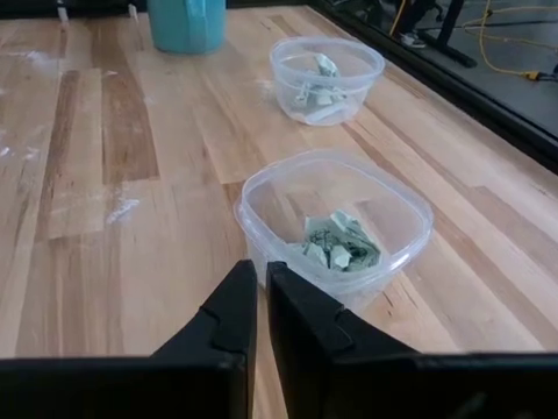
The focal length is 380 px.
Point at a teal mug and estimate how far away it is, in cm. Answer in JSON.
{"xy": [188, 21], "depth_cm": 45.2}
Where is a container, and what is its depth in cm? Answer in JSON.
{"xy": [322, 182], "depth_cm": 29.7}
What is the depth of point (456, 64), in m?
2.550
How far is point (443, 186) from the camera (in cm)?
29.6
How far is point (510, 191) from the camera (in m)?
0.294
